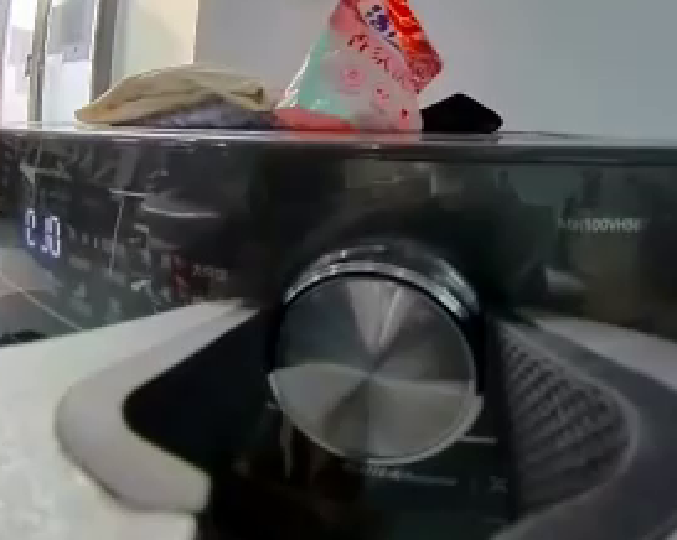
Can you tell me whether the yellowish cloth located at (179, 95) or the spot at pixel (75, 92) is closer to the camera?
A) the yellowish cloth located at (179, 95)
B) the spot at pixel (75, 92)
A) the yellowish cloth located at (179, 95)
